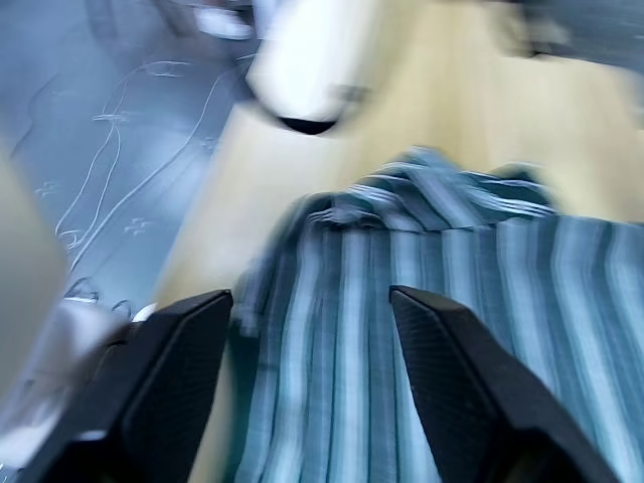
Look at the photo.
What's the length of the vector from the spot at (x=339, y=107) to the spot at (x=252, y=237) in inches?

About 6.5 inches

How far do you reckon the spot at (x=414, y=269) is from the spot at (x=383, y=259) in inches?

About 0.9 inches

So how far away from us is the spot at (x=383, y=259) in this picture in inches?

About 8.5 inches

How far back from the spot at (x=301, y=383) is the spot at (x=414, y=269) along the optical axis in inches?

About 1.2 inches

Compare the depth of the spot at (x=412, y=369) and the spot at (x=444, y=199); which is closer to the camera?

The spot at (x=412, y=369)

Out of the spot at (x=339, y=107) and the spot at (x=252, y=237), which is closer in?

The spot at (x=252, y=237)

